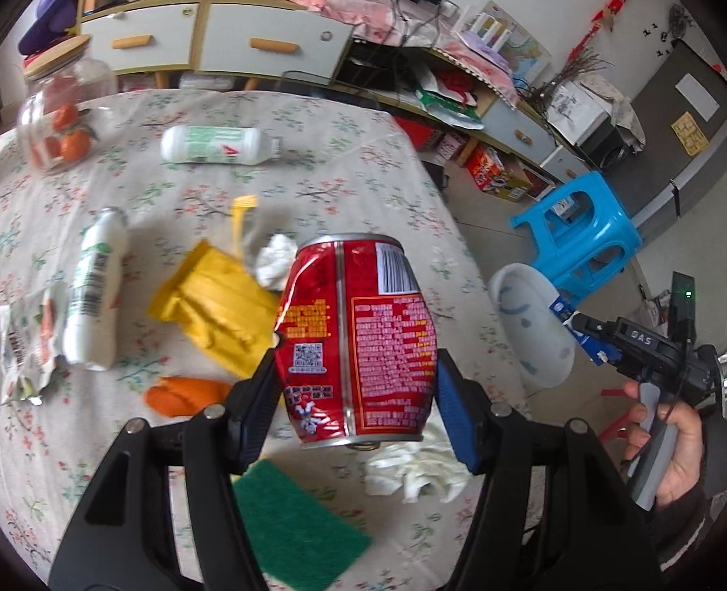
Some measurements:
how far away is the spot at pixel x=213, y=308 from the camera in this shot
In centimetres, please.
Its depth is about 16.8 centimetres.

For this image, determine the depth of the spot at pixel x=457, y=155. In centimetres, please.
About 107.7 centimetres from the camera.

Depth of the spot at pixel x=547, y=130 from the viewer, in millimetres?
Looks like 871 millimetres.

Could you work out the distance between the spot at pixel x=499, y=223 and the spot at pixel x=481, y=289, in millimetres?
About 887 millimetres.

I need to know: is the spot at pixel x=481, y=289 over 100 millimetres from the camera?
Yes.

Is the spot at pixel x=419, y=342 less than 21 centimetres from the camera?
Yes.

